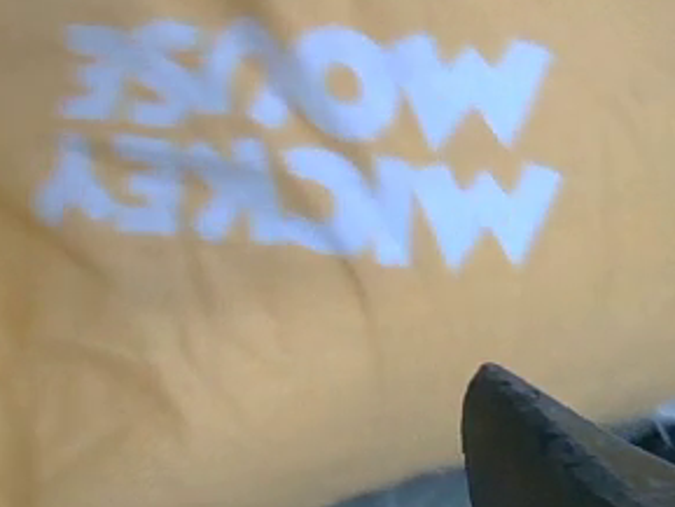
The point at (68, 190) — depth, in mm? 238 millimetres
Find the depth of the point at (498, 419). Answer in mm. 130 millimetres
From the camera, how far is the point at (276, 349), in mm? 235 millimetres
